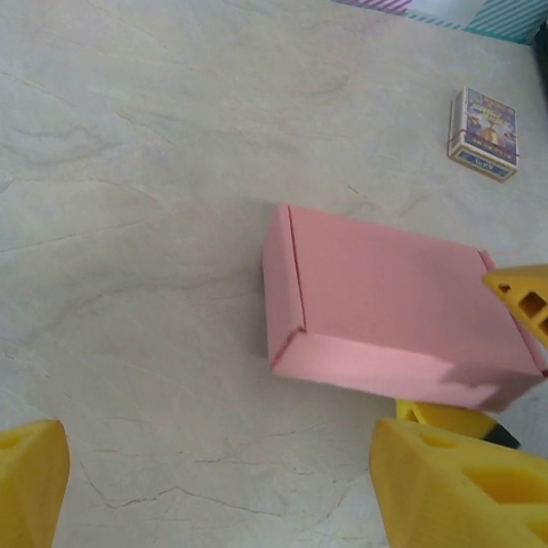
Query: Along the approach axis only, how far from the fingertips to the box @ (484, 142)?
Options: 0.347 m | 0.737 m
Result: 0.347 m
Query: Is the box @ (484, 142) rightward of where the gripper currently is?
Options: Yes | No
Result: Yes
